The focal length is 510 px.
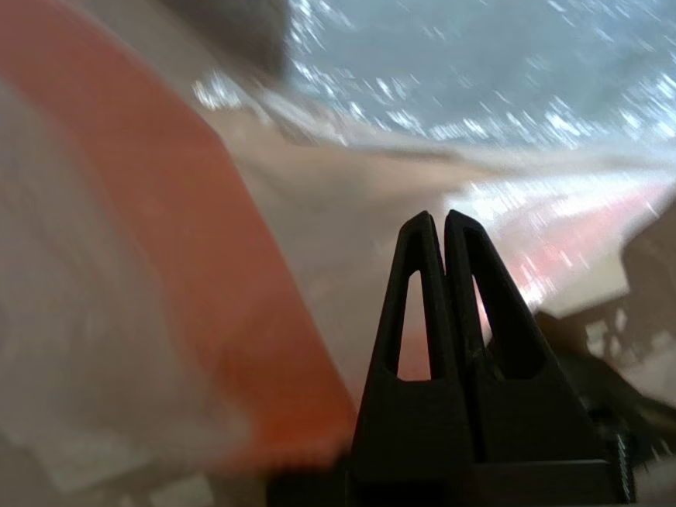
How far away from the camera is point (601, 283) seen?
0.635m

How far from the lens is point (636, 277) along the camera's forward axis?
25.49 inches

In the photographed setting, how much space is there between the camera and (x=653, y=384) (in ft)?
2.612

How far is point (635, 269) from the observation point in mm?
637
